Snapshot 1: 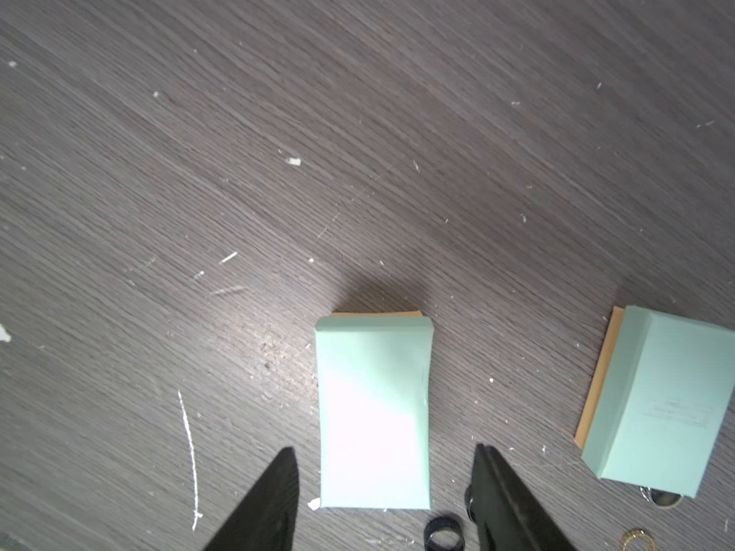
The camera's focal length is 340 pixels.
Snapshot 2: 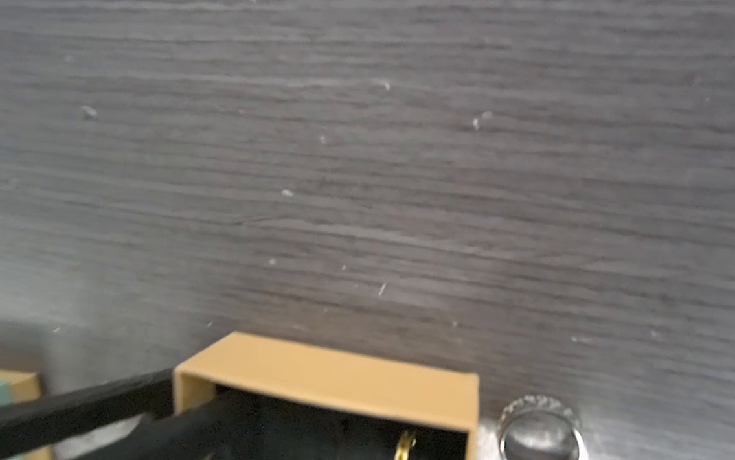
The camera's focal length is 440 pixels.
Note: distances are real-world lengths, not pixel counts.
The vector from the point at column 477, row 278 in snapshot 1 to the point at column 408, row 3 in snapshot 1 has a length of 5 inches.
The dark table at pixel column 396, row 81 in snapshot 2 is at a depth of 4 inches.
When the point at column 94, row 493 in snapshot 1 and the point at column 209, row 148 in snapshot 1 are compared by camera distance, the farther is the point at column 94, row 493 in snapshot 1.
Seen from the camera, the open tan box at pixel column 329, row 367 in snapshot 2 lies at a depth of 5 inches.
